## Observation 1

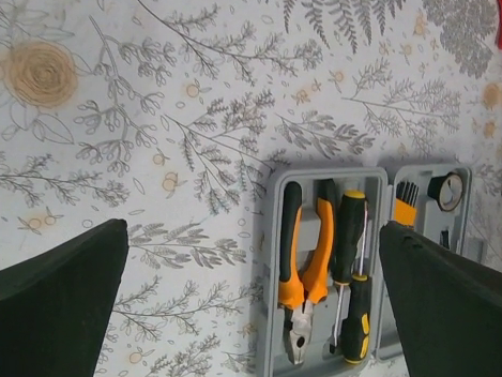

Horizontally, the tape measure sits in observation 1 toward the right.
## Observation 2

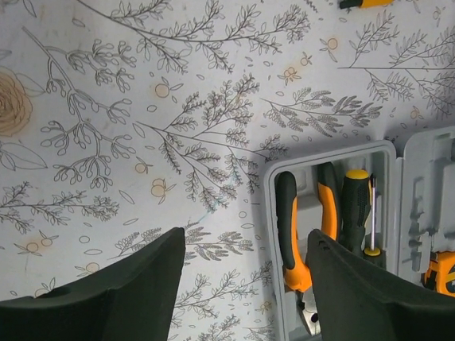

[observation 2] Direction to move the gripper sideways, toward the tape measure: right.
